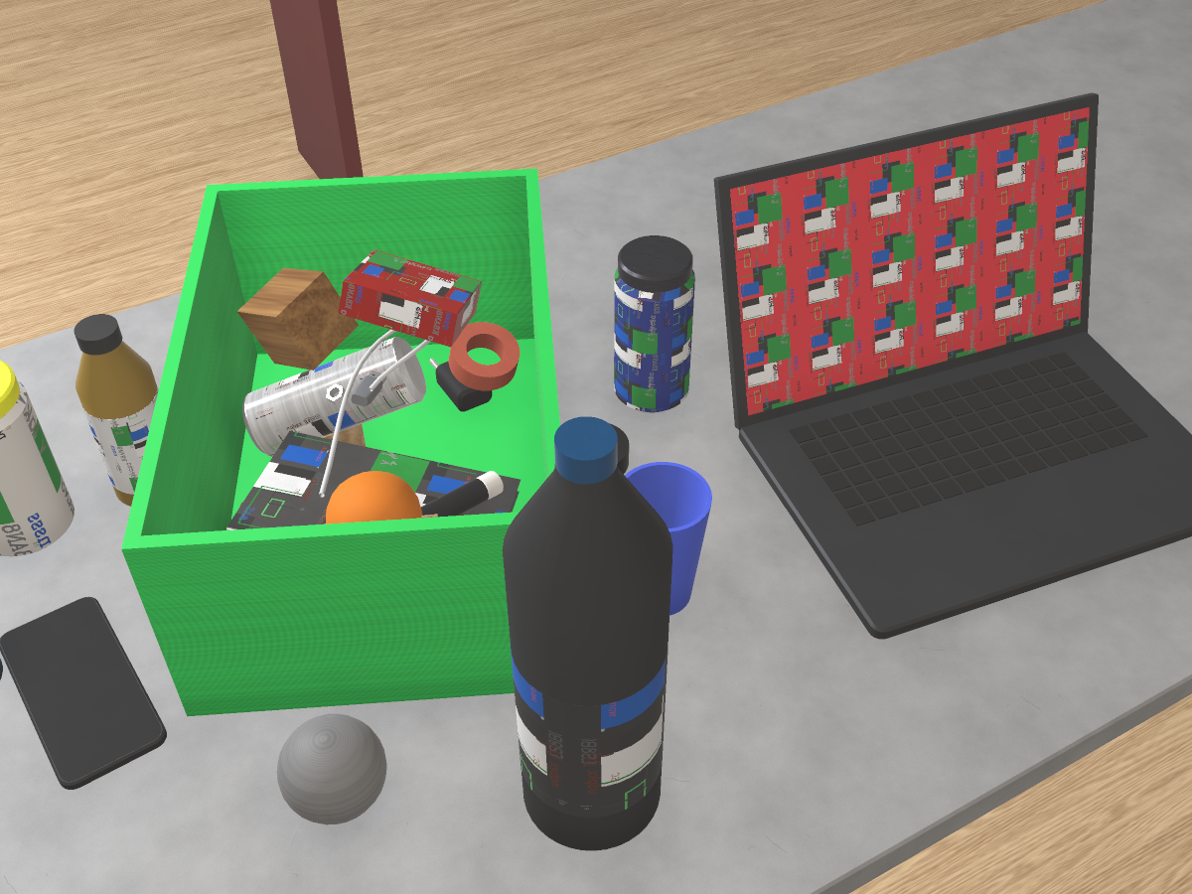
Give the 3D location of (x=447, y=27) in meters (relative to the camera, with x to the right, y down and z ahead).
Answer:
(-0.338, -0.954, 2.992)

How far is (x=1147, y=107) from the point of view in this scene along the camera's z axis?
1.434m

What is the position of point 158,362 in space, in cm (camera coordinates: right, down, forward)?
(-38.0, -7.4, 114.2)

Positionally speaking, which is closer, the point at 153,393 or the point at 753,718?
the point at 753,718

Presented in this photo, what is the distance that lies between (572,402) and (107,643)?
40.9 centimetres

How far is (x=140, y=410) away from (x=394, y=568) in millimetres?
286

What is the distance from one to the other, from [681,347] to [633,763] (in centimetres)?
39.4

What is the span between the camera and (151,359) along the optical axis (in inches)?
45.08

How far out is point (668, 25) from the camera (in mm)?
2992

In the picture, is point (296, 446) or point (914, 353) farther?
point (914, 353)

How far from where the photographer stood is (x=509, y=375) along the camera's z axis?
42.32 inches

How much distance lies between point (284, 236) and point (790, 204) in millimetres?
404

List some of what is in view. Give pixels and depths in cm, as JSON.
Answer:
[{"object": "can", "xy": [312, 405], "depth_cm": 99.4}, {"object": "jar", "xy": [653, 323], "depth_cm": 101.8}]

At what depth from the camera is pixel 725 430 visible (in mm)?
1076

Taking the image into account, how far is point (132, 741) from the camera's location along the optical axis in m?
0.859

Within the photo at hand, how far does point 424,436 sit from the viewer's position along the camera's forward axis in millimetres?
1069

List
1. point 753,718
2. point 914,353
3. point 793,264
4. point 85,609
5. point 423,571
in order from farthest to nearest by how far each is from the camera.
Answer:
point 914,353, point 793,264, point 85,609, point 753,718, point 423,571

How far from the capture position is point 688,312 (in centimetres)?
102.9
